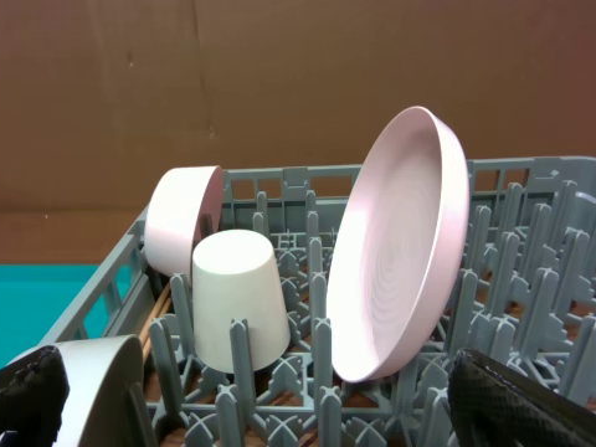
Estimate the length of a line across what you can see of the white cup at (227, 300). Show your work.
Real size: about 6.4 cm
Opposite edges: (193, 304), (282, 296)
Size in the image = sqrt((282 - 193)^2 + (304 - 296)^2) = 89 px
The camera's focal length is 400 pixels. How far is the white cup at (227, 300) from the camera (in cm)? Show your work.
Distance from the camera = focal length * real size / size in the image = 400 * 6.4 / 89 = 28.8 cm
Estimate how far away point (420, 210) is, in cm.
27.0
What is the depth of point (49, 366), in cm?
8.8
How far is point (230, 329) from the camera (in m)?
0.251
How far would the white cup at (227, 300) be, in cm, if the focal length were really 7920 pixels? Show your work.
Distance from the camera = focal length * real size / size in the image = 7920 * 6.4 / 89 = 569.5 cm
